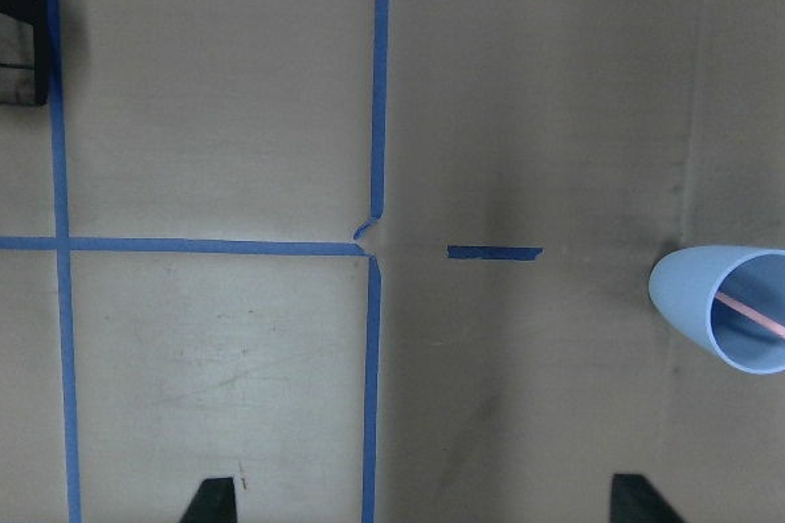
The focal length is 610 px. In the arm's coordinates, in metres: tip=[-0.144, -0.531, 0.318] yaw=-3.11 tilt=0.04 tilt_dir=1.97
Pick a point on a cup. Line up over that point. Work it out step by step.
Cup: pixel (689, 289)
Spot straight below the gripper: (390, 278)
Error right in the image ~ 0.197 m
Error up in the image ~ 0.004 m
Image right, in the arm's axes = (cos(yaw), sin(yaw)) = (cos(-3.11), sin(-3.11)) = (-1.000, -0.032)
Image up, in the arm's axes = (-sin(yaw), cos(yaw)) = (0.032, -1.000)
Move = error right * image right + error up * image up = 0.197 * (-1.000, -0.032) + 0.004 * (0.032, -1.000) = (-0.197, -0.010) m
Target = tip + move = (-0.144, -0.531) + (-0.197, -0.010) = (-0.341, -0.541) m
Distance to move = sqrt((-0.197)**2 + (-0.010)**2) = 0.197 m
Already lined up (within 0.02 m)? 0.197 >= 0.02, so no
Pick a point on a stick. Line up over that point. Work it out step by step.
Stick: pixel (760, 317)
Spot straight below the gripper: (390, 278)
Error right in the image ~ 0.247 m
Error up in the image ~ -0.016 m
Image right, in the arm's axes = (cos(yaw), sin(yaw)) = (cos(-3.11), sin(-3.11)) = (-1.000, -0.032)
Image up, in the arm's axes = (-sin(yaw), cos(yaw)) = (0.032, -1.000)
Move = error right * image right + error up * image up = 0.247 * (-1.000, -0.032) + (-0.016) * (0.032, -1.000) = (-0.248, 0.008) m
Target = tip + move = (-0.144, -0.531) + (-0.248, 0.008) = (-0.392, -0.523) m
Distance to move = sqrt((-0.248)**2 + 0.008**2) = 0.248 m
Already lined up (within 0.02 m)? 0.248 >= 0.02, so no
